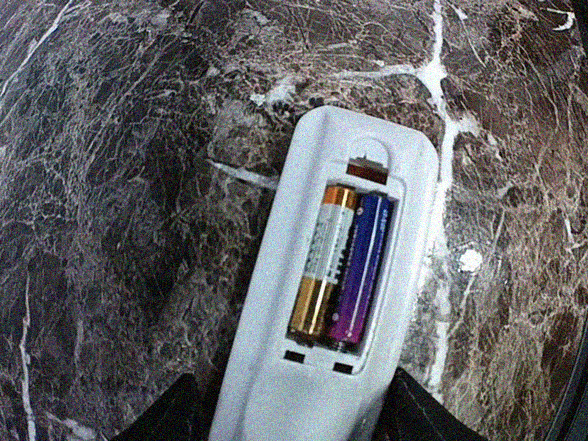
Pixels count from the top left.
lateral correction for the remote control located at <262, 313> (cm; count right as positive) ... -0.9
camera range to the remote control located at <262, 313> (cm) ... 8.4
